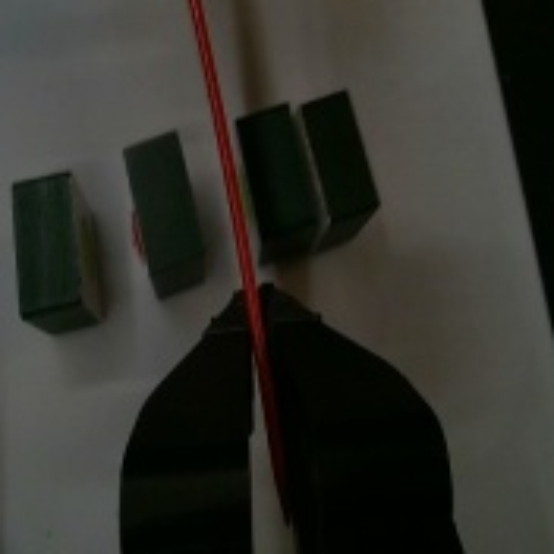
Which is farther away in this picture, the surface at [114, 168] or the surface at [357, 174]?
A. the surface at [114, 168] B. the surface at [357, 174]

A.

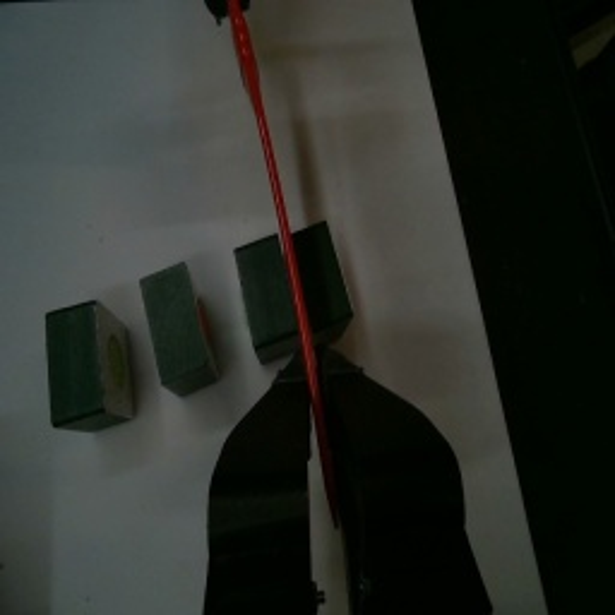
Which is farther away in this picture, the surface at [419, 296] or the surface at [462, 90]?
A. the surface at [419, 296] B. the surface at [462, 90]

B.

